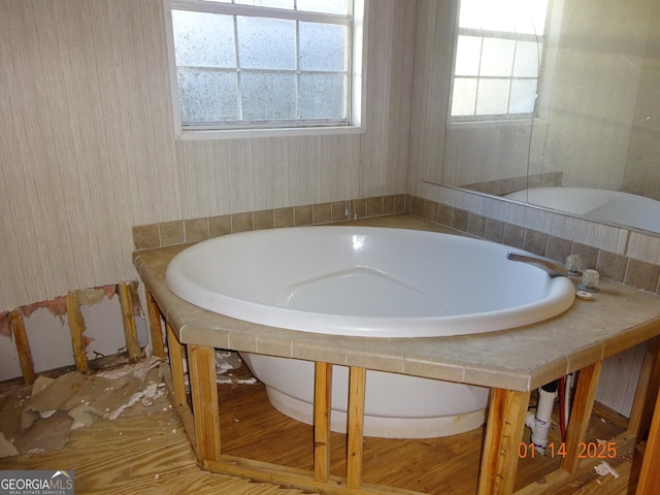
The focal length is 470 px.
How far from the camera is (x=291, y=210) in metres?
2.53

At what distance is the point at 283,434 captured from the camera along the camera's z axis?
1846 millimetres

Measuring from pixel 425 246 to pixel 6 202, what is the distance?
6.07 ft

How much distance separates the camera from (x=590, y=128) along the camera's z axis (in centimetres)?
189

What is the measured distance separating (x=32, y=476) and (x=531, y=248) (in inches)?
85.4

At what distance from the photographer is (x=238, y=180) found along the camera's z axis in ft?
7.68

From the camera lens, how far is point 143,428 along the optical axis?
1.87 m

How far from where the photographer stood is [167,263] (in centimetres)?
205

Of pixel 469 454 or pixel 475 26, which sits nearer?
pixel 469 454

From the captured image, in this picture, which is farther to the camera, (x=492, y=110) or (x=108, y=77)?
(x=492, y=110)

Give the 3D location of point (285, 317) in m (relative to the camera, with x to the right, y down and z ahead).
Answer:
(-0.14, 0.22, 1.46)

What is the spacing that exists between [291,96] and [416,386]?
5.26 feet

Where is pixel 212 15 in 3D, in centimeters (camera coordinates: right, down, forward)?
(-54, -107, 218)

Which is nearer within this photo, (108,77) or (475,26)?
(108,77)

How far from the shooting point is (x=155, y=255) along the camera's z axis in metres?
2.14

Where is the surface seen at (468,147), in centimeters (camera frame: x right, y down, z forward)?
(72, -52, 245)

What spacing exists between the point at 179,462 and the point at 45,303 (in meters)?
0.95

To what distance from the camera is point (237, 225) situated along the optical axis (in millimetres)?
2402

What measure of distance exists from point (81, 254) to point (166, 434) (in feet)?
2.84

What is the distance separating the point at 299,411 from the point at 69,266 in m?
1.18

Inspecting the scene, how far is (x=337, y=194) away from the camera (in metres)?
2.65
